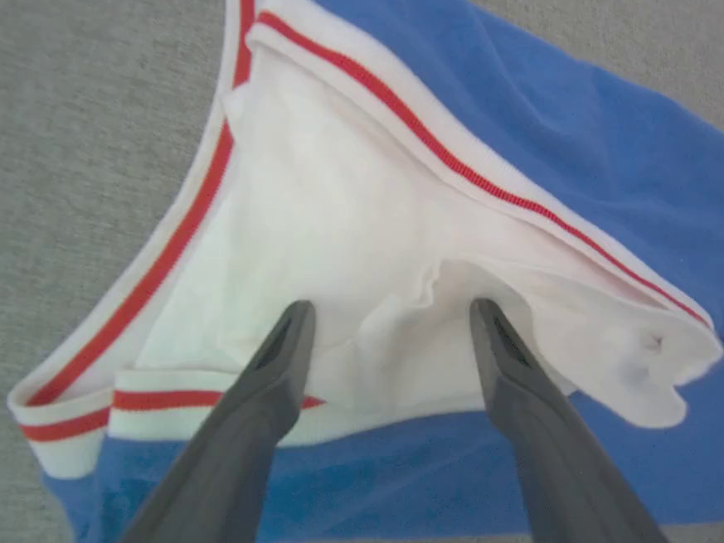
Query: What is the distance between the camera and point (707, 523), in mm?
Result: About 169mm.
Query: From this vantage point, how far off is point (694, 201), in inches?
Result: About 6in.
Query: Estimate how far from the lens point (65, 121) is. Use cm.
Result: About 11cm.
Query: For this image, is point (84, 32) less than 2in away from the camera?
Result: No.
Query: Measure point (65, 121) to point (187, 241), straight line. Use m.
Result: About 0.05m.
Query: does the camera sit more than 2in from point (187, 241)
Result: Yes.
